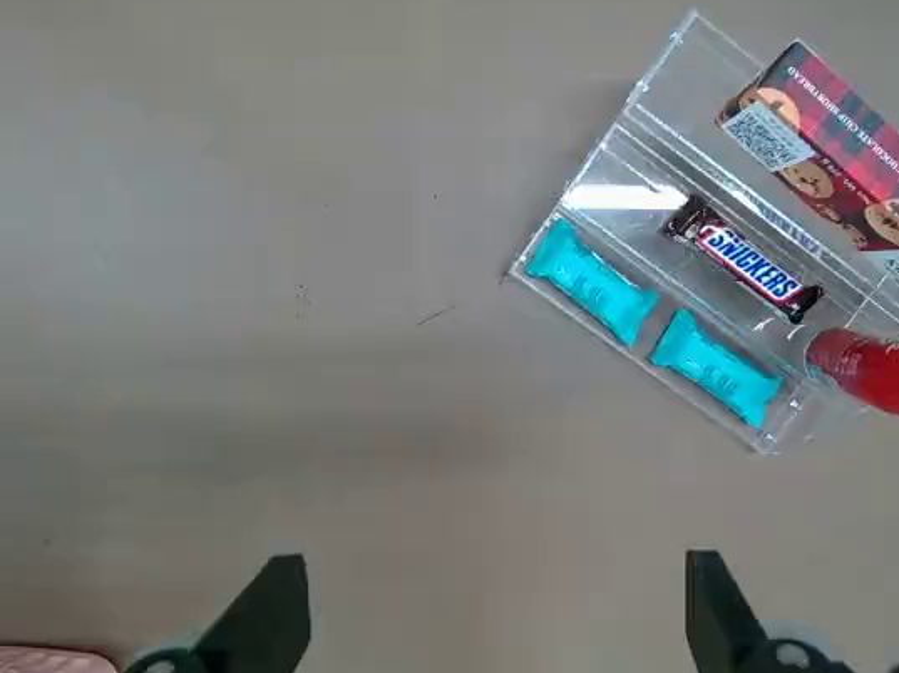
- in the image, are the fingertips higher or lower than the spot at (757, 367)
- The fingertips are lower in the image.
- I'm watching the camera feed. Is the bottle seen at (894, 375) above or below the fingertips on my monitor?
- In the photo, the bottle seen at (894, 375) is above the fingertips.
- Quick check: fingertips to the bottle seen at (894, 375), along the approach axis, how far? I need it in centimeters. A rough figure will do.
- 28 cm forward.
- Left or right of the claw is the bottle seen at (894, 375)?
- From what I can see, right.
